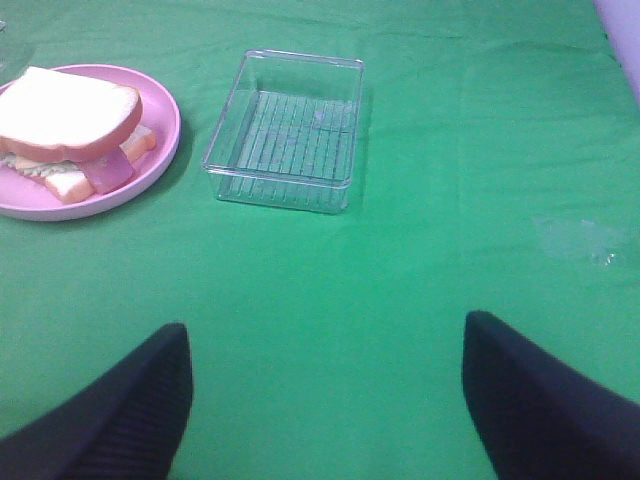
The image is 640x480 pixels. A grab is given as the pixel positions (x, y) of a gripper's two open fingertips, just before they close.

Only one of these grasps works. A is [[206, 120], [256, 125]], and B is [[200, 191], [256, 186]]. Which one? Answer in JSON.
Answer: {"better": "A", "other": "finger_hits_object"}

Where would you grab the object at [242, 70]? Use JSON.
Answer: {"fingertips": [[217, 109], [248, 130]]}

